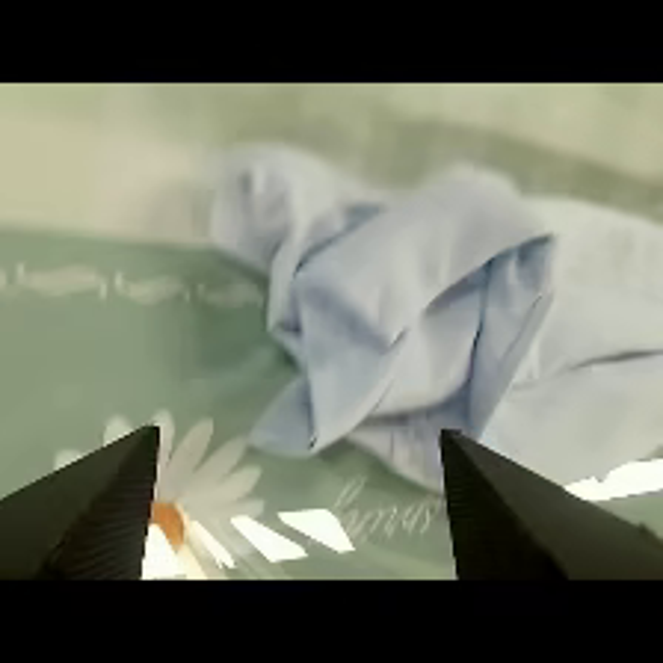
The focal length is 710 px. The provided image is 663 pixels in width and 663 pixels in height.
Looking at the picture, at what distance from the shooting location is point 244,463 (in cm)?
32.8

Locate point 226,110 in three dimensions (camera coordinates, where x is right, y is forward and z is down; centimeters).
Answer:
(-3.2, 28.0, -9.1)

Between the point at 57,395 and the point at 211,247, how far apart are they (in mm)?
84

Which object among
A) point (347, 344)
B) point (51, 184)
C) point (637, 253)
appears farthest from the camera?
point (637, 253)

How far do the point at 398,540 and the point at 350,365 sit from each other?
0.133 m

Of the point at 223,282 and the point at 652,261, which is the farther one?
the point at 652,261

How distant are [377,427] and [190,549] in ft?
0.374

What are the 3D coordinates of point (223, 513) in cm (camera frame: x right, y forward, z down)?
(-3.9, 32.9, 7.9)

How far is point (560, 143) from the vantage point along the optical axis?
400 millimetres

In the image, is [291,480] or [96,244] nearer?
[96,244]

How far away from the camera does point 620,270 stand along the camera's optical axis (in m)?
0.455

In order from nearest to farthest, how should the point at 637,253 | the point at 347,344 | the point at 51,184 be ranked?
the point at 51,184 → the point at 347,344 → the point at 637,253

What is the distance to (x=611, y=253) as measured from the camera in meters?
0.448

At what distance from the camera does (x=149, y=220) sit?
0.893 ft

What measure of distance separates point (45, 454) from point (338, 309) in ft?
0.460

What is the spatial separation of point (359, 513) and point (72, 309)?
0.196 meters

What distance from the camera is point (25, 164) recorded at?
24.2 centimetres

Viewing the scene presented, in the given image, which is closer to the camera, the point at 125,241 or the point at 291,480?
the point at 125,241

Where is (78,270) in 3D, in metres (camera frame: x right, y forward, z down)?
(-0.085, 0.261, -0.027)

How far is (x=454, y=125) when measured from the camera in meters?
0.351

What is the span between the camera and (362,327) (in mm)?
332

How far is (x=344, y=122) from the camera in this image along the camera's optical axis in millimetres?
313

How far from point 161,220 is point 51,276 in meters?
0.047
